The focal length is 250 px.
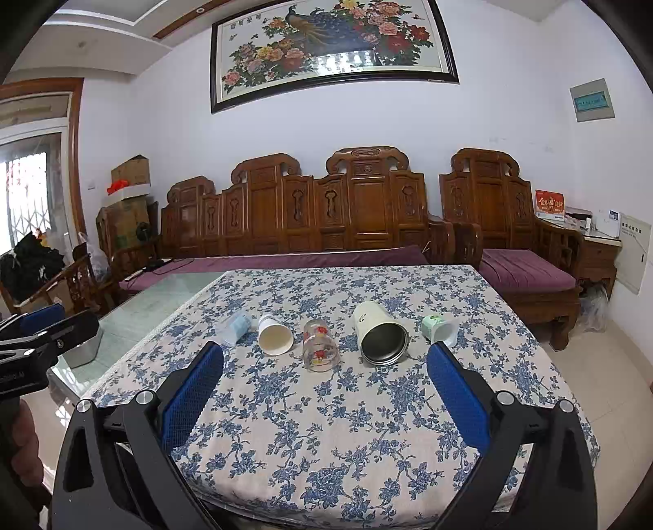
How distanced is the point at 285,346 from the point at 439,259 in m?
0.850

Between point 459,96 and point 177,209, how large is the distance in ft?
7.684

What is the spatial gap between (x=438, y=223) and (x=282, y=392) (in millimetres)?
967

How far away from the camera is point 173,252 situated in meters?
1.902

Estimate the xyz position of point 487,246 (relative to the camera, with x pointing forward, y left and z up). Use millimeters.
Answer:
(1359, -1035, 183)

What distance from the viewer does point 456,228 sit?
3.245 ft

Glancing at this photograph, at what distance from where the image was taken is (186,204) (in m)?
1.799

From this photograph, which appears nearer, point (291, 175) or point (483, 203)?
point (483, 203)

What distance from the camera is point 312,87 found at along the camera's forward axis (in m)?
1.370

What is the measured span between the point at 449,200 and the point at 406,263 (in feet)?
1.817

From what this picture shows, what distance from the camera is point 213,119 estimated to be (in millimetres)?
1566

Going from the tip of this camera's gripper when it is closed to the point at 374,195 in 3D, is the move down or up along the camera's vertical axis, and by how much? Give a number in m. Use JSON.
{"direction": "up", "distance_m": 0.529}

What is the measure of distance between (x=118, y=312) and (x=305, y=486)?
939 mm

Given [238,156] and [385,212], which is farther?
[238,156]

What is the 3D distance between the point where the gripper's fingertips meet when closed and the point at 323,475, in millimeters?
244

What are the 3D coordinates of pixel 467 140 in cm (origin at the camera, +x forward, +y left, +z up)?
(127.7, -93.2, 88.1)

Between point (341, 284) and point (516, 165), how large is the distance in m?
1.513

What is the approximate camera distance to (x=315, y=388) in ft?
1.304

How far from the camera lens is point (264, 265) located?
1427 mm

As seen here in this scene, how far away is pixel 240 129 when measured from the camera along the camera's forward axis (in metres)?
1.565

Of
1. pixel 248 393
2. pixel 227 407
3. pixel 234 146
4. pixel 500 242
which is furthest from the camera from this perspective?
pixel 234 146

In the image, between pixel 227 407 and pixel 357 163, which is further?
pixel 357 163

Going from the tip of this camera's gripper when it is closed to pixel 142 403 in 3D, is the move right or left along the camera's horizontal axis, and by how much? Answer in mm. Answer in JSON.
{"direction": "left", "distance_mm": 64}

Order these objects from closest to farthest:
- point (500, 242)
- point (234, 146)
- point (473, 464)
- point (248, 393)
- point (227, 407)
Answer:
point (473, 464), point (227, 407), point (248, 393), point (500, 242), point (234, 146)

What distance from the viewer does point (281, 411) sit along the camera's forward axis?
35.2 centimetres

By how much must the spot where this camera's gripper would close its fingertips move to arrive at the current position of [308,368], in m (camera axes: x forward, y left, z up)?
(0.316, 0.031, -0.137)

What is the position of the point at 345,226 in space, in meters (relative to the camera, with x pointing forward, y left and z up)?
(1.554, -0.126, 0.307)
